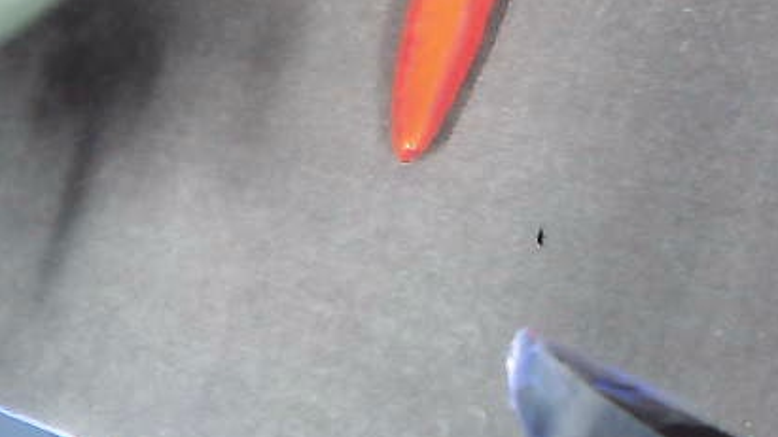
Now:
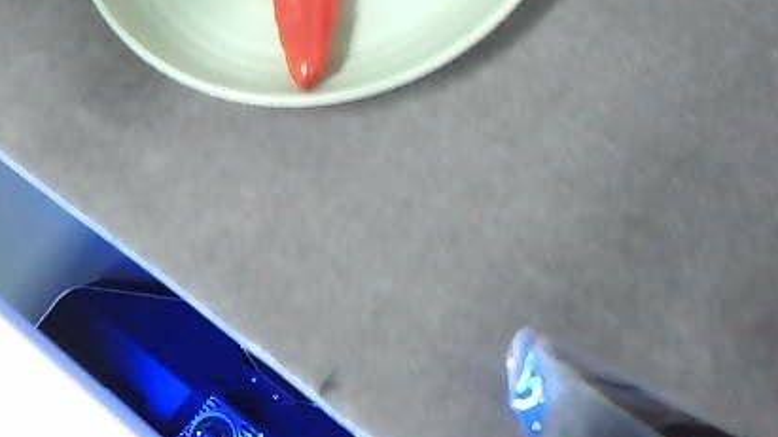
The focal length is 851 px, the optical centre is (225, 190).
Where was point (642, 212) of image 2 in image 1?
[389, 227]
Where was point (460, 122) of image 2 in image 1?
[231, 202]
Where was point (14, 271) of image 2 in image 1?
out of view
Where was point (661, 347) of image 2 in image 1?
[439, 335]
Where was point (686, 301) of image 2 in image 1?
[445, 289]
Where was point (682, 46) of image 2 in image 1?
[378, 83]
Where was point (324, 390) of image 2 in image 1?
out of view
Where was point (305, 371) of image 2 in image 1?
out of view
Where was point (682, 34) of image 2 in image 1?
[376, 74]
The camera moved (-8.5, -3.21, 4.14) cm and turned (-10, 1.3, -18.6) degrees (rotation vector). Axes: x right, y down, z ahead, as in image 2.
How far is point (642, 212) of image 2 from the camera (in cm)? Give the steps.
Same point in image 1: (389, 227)
Lens distortion: small
Corrected for the turn = (389, 227) rotated by (10, -1.3, 18.6) degrees = (373, 128)
Shift in x = 373 - 642 = -269 px
Pixels from centre = 373 - 225 = 148 px
Depth = (focal length · move right - pixels from centre · move ahead) / shift = (851 · (-8.5) - 148 · 4.14) / (-269) = (-7233.5 - 612.72) / (-269) = -7846.22 / (-269) = 29.2 cm
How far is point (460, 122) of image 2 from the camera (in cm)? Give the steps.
Same point in image 1: (231, 202)
Lens distortion: small
Corrected for the turn = (231, 202) rotated by (10, -1.3, 18.6) degrees = (232, 53)
Shift in x = 232 - 460 = -228 px
Pixels from centre = 232 - 225 = 7 px
Depth = (focal length · move right - pixels from centre · move ahead) / shift = (851 · (-8.5) - 7 · 4.14) / (-228) = (-7233.5 - 28.98) / (-228) = -7262.48 / (-228) = 31.9 cm
